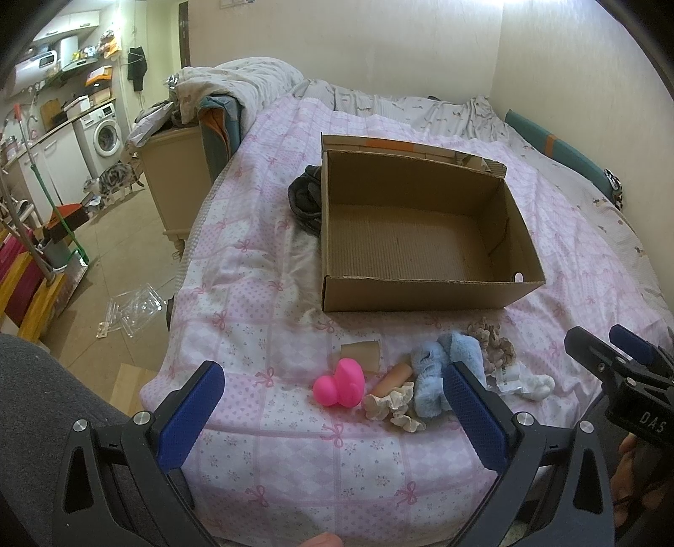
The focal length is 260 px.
At which pixel can you see the smooth pink rubber duck, and how far away, in mm?
=> (340, 385), 218 millimeters
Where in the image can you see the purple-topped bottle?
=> No purple-topped bottle in this image
